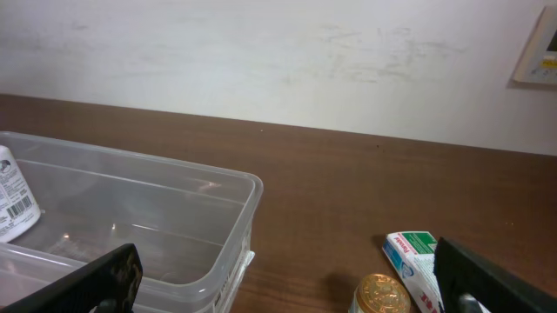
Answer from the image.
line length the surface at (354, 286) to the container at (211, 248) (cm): 15.6
